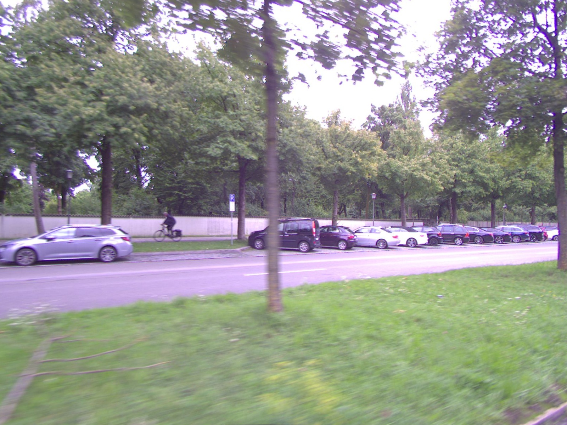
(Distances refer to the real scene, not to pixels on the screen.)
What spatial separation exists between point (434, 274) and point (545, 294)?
235cm

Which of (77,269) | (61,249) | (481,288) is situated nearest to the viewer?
(481,288)

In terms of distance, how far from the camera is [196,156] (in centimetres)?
2061

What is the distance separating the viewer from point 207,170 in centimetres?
2352

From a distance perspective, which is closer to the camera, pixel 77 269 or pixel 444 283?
pixel 444 283

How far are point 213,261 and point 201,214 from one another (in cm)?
1962

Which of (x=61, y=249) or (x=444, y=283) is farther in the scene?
(x=61, y=249)

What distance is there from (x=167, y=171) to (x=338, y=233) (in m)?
16.7

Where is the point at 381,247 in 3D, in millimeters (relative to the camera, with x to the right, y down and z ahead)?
(5911, 2030, 21516)

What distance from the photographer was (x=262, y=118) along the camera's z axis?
4.41 meters

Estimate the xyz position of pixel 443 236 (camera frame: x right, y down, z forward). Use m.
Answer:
(12.83, 1.83, 28.69)

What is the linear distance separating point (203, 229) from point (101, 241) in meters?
18.6

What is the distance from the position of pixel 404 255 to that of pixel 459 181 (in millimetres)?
20541

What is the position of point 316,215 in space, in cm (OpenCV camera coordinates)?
(366, 36, 3966)

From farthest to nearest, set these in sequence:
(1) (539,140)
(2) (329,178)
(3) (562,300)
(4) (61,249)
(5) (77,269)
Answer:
(2) (329,178), (4) (61,249), (5) (77,269), (1) (539,140), (3) (562,300)

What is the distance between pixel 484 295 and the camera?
612cm

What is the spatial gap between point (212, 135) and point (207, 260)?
30.0ft

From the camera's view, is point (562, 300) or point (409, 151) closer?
point (562, 300)

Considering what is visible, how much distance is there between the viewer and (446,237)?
93.9ft

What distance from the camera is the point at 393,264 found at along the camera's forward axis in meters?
12.1

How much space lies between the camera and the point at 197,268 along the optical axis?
35.7 feet

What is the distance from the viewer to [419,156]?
93.8 feet

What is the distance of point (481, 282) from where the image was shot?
23.7 ft
